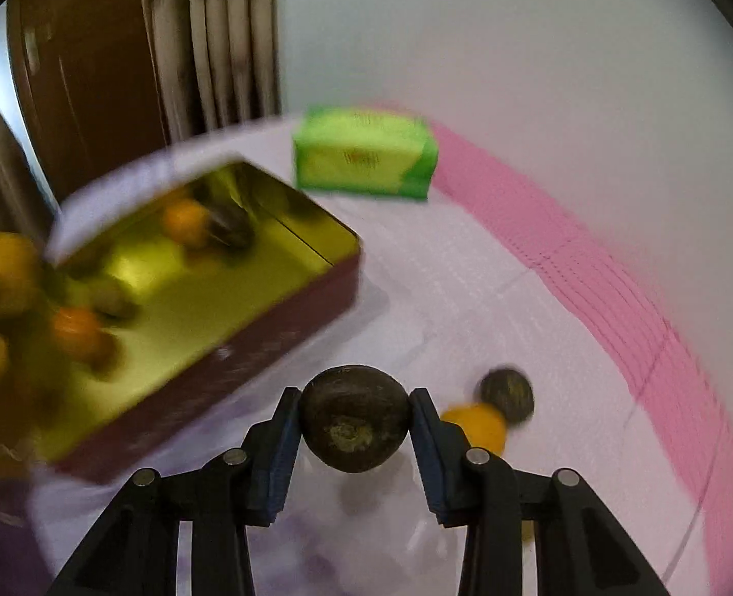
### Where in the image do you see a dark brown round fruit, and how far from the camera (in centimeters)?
(x=353, y=419), 10cm

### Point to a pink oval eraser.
no pink oval eraser in this image

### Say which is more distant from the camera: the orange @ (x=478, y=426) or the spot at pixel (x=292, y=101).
spot at pixel (x=292, y=101)

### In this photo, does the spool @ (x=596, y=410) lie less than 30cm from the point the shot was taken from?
not found

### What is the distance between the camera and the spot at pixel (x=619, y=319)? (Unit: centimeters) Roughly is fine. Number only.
23

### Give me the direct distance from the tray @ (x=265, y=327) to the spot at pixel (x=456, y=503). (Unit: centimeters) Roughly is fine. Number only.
12

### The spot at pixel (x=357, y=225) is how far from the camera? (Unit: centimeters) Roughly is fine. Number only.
26

